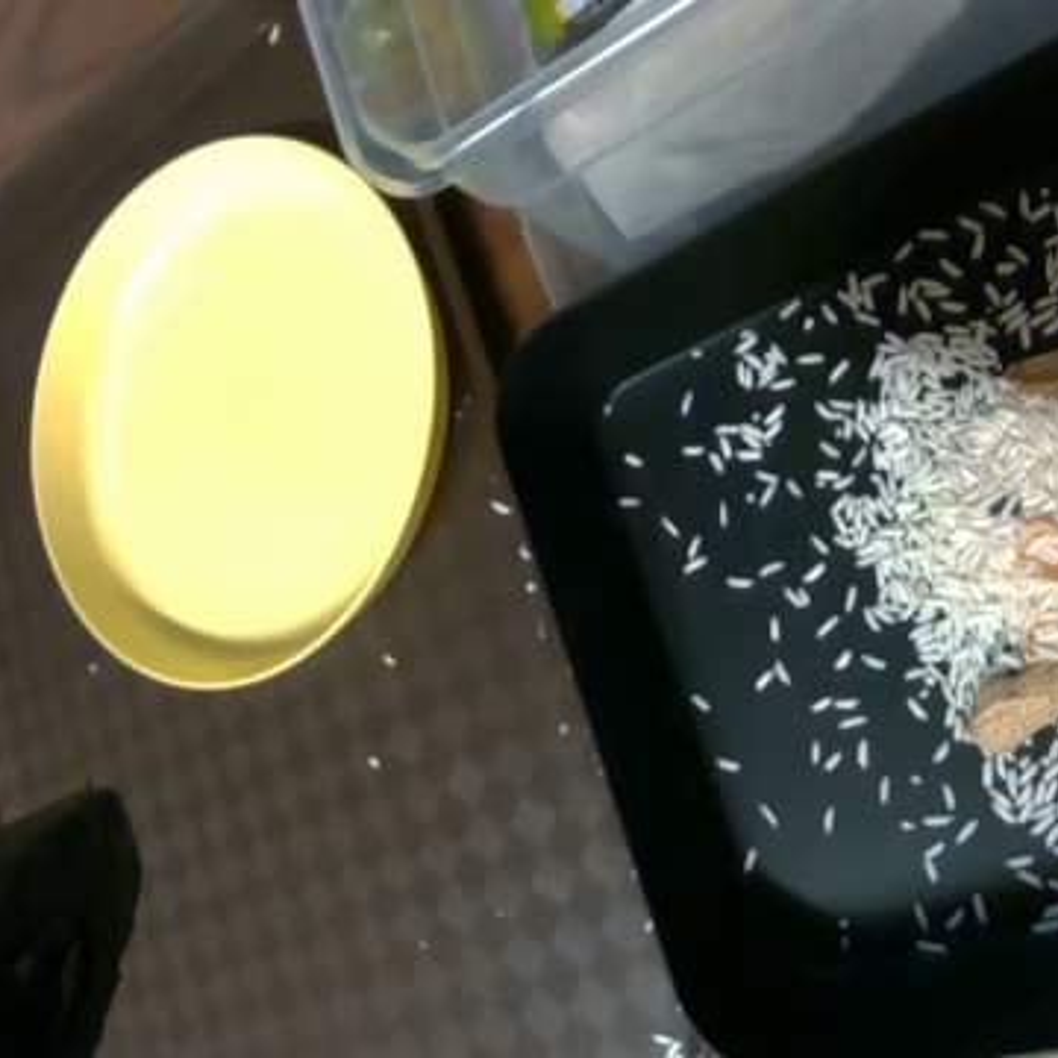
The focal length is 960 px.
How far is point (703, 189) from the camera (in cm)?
24.3
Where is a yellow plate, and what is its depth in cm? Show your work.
Position in the image: (239, 395)
Edge pixels: (238, 139), (238, 683)
Apparent size = 683 - 139 = 544 px
Actual size ≈ 18.1 cm
Distance = focal length · actual size / apparent size = 960 · 18.1 / 544 = 31.9 cm
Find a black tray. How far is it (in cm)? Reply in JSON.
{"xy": [809, 980], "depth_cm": 23.8}
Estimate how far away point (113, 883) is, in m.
0.090
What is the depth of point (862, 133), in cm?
23.4
